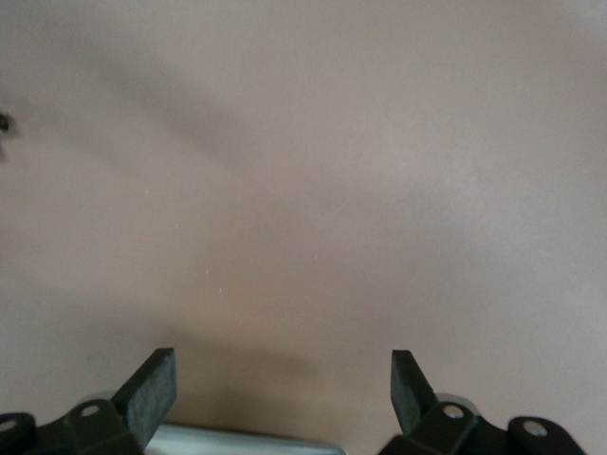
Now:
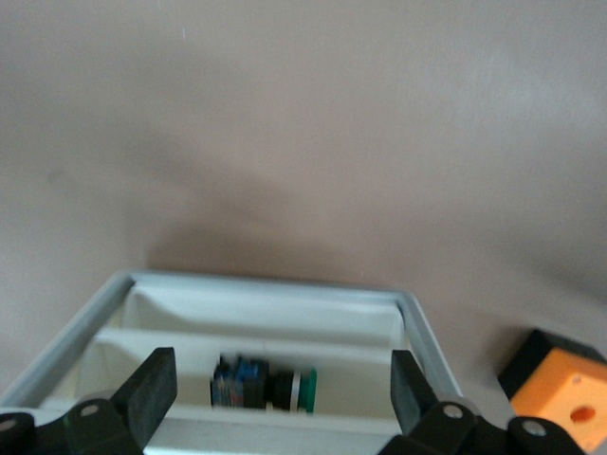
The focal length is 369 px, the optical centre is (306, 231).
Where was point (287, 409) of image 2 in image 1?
out of view
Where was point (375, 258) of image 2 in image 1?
[324, 426]
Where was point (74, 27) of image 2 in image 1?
[141, 276]
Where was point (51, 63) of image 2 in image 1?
[116, 293]
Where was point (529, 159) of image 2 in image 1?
[432, 382]
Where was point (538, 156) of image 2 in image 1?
[437, 381]
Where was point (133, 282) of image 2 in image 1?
hidden
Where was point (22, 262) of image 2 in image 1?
[45, 409]
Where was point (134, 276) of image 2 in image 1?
hidden
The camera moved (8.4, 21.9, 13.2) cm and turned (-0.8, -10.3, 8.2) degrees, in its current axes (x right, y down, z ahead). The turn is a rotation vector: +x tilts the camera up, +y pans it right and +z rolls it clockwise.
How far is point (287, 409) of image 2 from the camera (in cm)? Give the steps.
In image 1: out of view, so can't triangulate
Estimated depth ≈ 26.7 cm
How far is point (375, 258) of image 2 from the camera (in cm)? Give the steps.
In image 1: (324, 426)
Lens distortion: small
Corrected for the turn = (324, 426) rotated by (0.8, 10.3, -8.2) degrees = (420, 416)
Parallax in y = 416 − 258 = 158 px
Pixels from centre = 416 − 231 = 185 px
Depth = (focal length × move down − pixels from centre × move ahead) ÷ parallax = (369 × 21.9 − 185 × 13.2) ÷ 158 = (8081.1 − 2442) ÷ 158 = 5639.1 ÷ 158 = 35.7 cm
